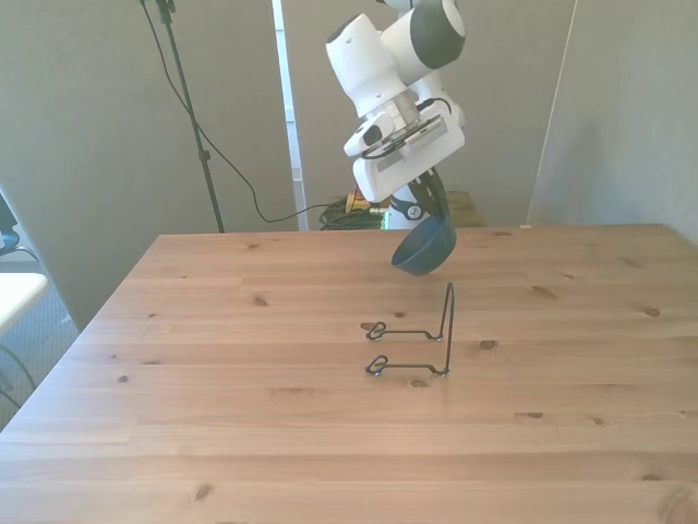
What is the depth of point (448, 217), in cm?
72.6
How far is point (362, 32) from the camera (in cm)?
61.3
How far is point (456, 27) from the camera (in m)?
0.631
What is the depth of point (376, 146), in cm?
65.4
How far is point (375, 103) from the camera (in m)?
0.639
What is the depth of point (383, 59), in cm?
62.6
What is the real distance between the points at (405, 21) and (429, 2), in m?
0.043
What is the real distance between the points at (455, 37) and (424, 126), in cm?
13.1
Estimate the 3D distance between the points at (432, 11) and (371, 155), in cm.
22.2
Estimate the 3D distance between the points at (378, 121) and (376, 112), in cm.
1.5
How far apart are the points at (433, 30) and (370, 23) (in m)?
0.093
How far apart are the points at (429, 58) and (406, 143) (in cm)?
12.9
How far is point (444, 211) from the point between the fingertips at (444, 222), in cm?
2.3
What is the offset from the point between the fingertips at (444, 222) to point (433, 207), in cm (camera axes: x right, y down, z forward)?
-2.3, -2.2, -2.3
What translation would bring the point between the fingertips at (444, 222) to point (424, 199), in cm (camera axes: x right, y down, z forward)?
-3.8, -3.6, -2.6
